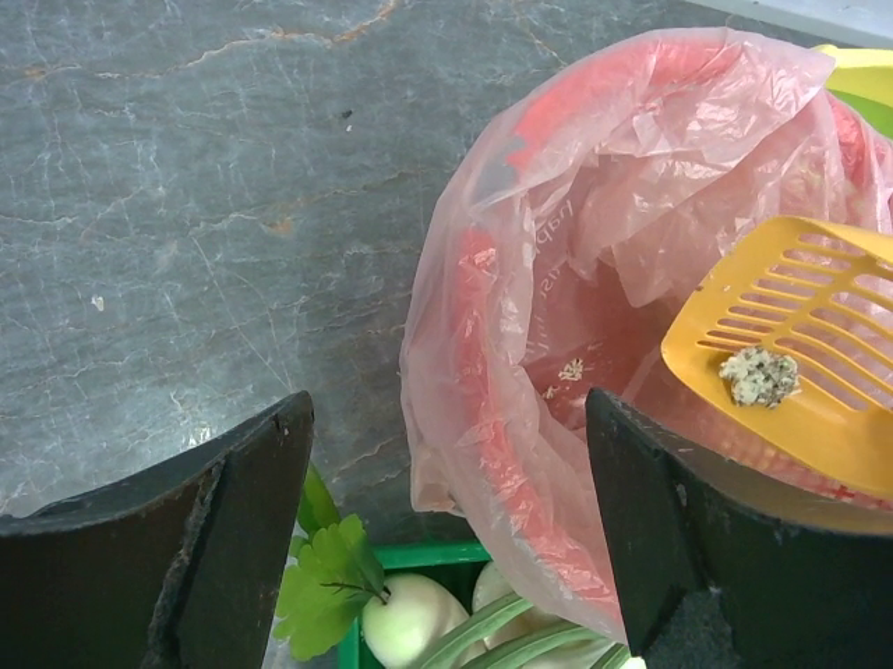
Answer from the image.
(1) Does nudging the leaf @ (336, 577) on its right side, as the camera sees it, move it closer or farther, relative to the orange slotted scoop @ (801, 289)?
Solution: farther
(2) In the camera image, which way does the gripper travel when it goes straight from the orange slotted scoop @ (801, 289) over to the leaf @ (336, 577): right or left?
Solution: left
(3) If the pink bag @ (600, 195) were pushed to the left in the image, would it end up nearer the photo's centre?
Solution: yes
